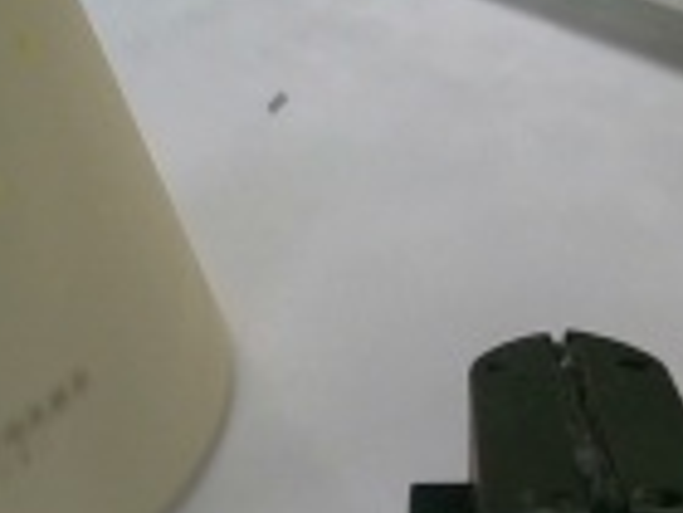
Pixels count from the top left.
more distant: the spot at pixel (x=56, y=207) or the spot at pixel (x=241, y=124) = the spot at pixel (x=241, y=124)
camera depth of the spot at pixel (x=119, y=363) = 156 mm
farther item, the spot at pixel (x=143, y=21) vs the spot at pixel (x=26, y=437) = the spot at pixel (x=143, y=21)
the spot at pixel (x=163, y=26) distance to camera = 272 mm
